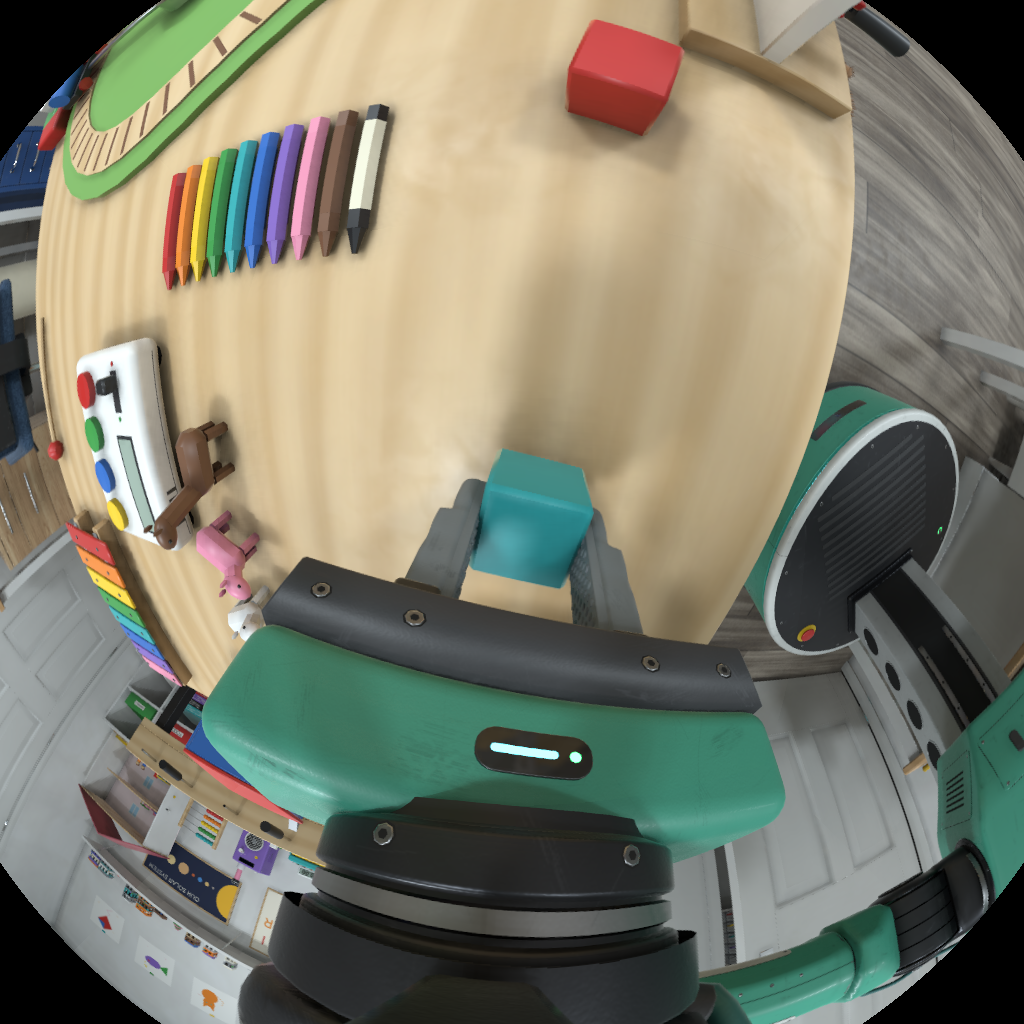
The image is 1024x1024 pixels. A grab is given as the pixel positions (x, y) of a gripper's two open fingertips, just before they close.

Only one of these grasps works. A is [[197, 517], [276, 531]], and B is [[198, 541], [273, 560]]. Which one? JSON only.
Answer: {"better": "B", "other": "slips"}

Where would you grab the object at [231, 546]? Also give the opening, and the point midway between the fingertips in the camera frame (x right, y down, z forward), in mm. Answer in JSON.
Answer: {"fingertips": [[192, 521], [279, 588]], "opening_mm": 90, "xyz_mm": [-204, 31, 220]}

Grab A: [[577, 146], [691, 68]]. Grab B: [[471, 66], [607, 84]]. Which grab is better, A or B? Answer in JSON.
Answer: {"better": "A", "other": "finger_hits_object"}

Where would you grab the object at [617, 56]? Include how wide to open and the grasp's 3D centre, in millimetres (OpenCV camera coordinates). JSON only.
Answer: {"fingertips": [[550, 72], [682, 115]], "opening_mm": 63, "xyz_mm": [48, -190, 84]}

